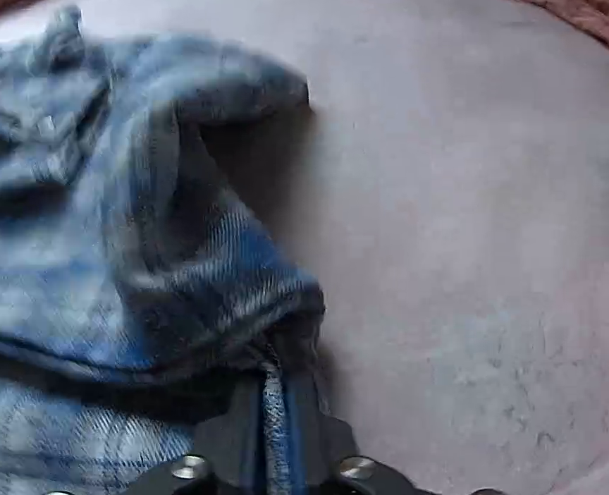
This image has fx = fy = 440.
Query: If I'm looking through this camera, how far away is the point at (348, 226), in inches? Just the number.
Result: 7.1
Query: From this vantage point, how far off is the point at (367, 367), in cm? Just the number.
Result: 13.8
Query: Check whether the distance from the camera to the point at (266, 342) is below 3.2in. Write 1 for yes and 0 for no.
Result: 0
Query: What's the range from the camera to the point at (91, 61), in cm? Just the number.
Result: 30.6
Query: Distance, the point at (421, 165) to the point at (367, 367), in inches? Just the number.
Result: 4.4
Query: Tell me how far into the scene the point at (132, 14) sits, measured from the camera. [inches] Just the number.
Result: 15.7
